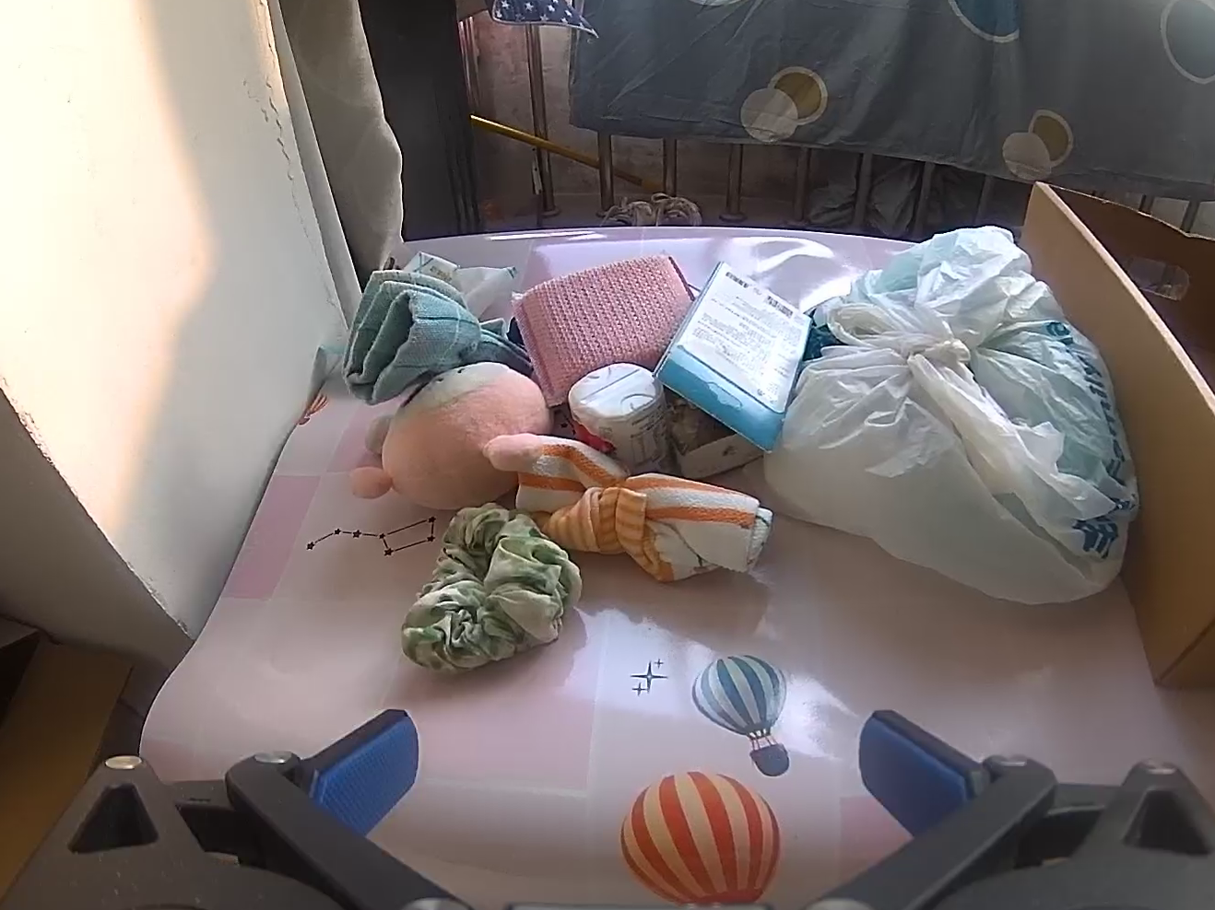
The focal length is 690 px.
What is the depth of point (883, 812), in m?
0.25
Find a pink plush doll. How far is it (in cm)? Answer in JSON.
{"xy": [430, 445], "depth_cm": 33.5}
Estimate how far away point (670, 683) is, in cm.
29.2
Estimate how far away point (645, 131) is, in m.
1.30
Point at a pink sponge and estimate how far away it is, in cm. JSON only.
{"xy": [614, 312], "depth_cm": 38.2}
